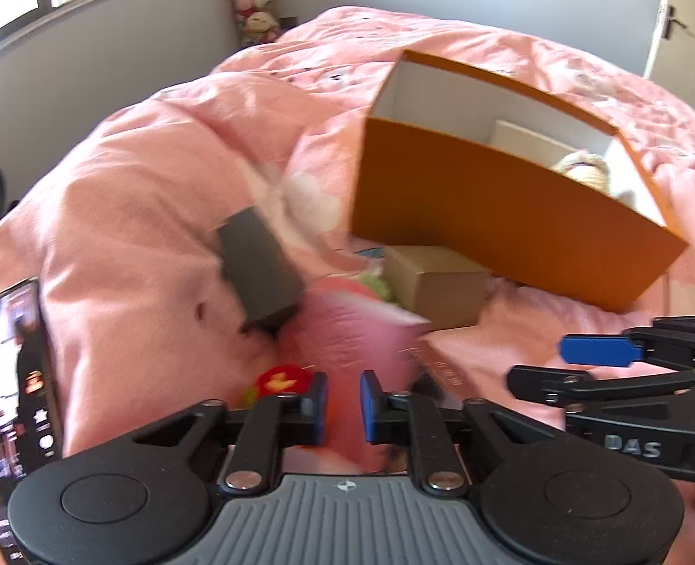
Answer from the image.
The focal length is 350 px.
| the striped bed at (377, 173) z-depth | not in view |
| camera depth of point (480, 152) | 207 mm |
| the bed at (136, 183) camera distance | 179 mm |
